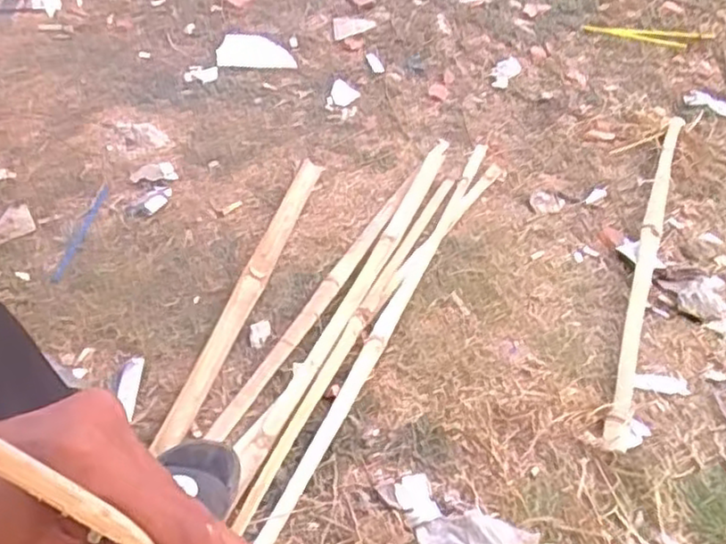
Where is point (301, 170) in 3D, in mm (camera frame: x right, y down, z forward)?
(-107, -174, 1195)

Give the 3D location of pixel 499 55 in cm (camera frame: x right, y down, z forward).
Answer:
(29.5, -46.9, 150.5)

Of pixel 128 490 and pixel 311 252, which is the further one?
pixel 311 252

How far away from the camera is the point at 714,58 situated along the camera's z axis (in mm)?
1513

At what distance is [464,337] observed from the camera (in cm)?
94.1

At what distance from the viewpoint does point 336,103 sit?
53.50 inches

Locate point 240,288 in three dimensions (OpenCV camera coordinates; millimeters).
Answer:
(-175, 24, 988)

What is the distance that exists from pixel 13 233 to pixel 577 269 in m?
0.880

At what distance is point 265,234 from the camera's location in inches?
42.33

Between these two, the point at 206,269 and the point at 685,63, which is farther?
the point at 685,63

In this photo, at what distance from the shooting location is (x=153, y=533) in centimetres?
21.6

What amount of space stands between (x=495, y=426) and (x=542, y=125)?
700 millimetres

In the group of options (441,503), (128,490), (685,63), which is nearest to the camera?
(128,490)

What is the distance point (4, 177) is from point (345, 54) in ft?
2.358

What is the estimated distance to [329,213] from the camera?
112.3 centimetres

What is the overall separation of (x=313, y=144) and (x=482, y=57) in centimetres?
47.4

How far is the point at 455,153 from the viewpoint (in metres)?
1.256

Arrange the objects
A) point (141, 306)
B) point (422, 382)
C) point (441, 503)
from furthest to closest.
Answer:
point (141, 306)
point (422, 382)
point (441, 503)

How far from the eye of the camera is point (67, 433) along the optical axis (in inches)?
8.45

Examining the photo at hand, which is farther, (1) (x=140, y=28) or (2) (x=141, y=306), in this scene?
(1) (x=140, y=28)

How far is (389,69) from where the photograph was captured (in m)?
1.454

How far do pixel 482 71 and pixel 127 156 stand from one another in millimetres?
737

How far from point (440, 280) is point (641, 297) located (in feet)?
0.977
